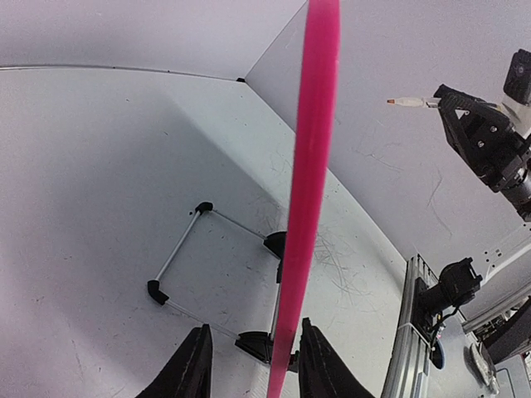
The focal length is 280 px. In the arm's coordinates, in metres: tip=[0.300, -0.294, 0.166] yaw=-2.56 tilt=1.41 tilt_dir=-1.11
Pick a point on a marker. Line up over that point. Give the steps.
Marker: at (426, 103)
Spot straight below the gripper: (141, 391)
Error right in the picture ≈ 0.106 m
Error up in the picture ≈ 0.181 m
Picture right, in the arm's axes = (cos(yaw), sin(yaw)) = (cos(-2.56), sin(-2.56)) = (-0.836, -0.549)
Picture up, in the arm's axes = (-sin(yaw), cos(yaw)) = (0.549, -0.836)
Move = error right · picture right + error up · picture up = 0.106 · (-0.836, -0.549) + 0.181 · (0.549, -0.836) = (0.011, -0.210) m
New position = tip + move = (0.300, -0.294) + (0.011, -0.210) = (0.311, -0.504) m
Length of the move = √(0.011² + (-0.210)²) = 0.210 m
Lined up before the move (within 0.02 m)? 0.210 ≥ 0.02, so no
